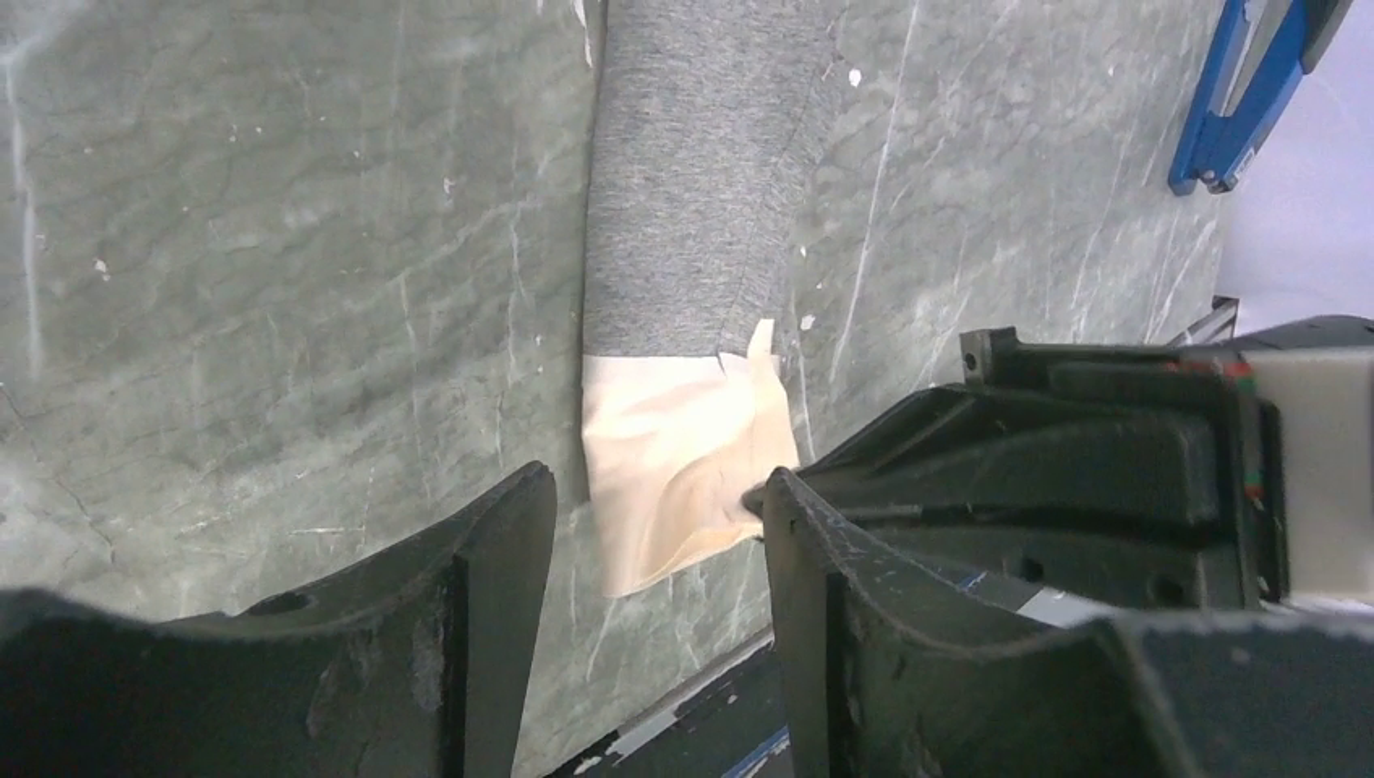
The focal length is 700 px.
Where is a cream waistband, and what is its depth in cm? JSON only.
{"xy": [682, 469], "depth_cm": 23.1}
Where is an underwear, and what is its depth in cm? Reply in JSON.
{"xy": [687, 195], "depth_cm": 22.0}
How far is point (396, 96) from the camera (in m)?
0.170
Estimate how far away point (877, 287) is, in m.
0.307
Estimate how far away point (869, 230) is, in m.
0.294
